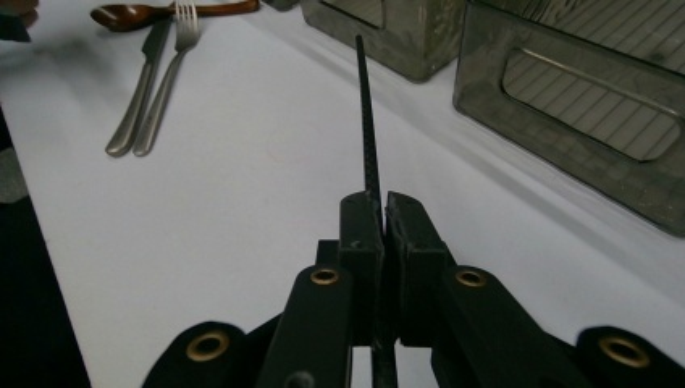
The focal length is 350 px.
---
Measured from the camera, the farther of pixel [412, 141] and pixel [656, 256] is pixel [412, 141].
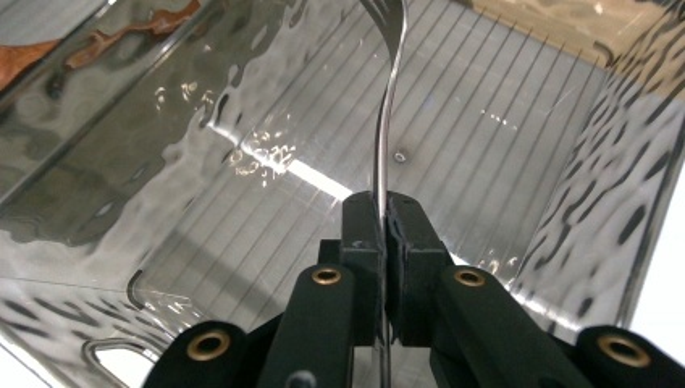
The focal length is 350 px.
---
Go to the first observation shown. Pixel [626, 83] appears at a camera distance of 14.6 centimetres.
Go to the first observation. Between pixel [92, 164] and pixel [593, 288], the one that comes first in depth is pixel [593, 288].
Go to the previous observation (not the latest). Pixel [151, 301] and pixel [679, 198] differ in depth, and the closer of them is pixel [679, 198].
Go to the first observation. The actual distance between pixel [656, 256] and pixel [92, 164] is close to 36.0 centimetres.
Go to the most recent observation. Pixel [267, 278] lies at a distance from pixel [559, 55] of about 20.8 centimetres.
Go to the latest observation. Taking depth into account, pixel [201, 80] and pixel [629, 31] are 22.3 centimetres apart.
